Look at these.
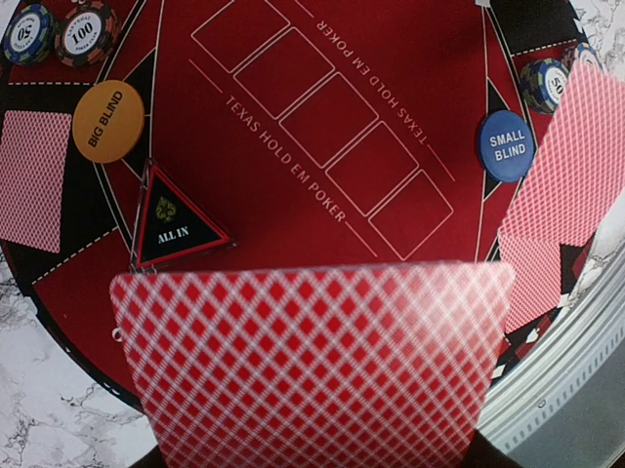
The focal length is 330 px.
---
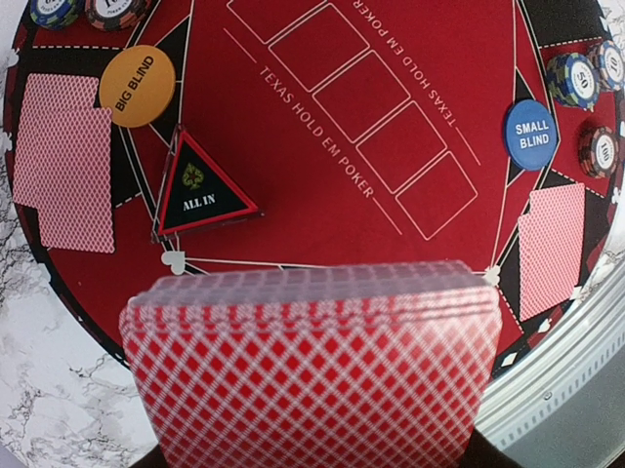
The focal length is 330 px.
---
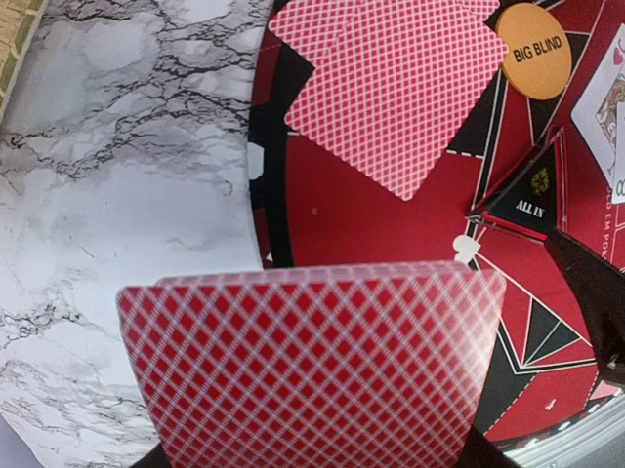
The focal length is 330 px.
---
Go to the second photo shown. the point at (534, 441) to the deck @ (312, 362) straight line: 420 mm
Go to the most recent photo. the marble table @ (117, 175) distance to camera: 127 mm
